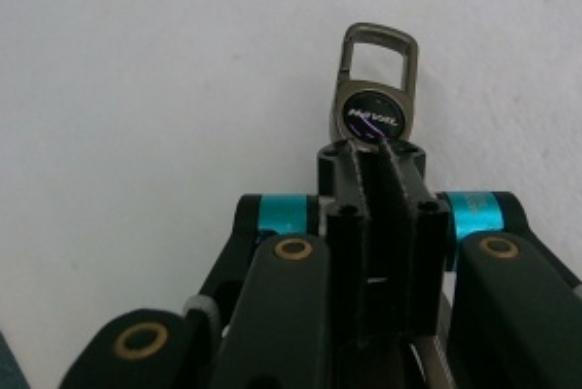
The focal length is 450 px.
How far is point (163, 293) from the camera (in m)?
0.137
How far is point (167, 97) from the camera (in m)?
0.157
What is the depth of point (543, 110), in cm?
13.9
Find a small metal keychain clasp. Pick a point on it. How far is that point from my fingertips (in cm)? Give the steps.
Where the fingertips would meet: pixel (355, 186), depth ~ 11.2 cm
Small metal keychain clasp: pixel (373, 105), depth ~ 12.2 cm
Ahead = object depth - fingertip depth = 12.2 - 11.2 = 1.0 cm
Right of the fingertips ~ 0.6 cm
Down from the fingertips ~ -2.1 cm
Total distance = sqrt(ahead**2 + right**2 + down**2) = sqrt(1.0**2 + 0.6**2 + (-2.1)**2) = 2.4 cm
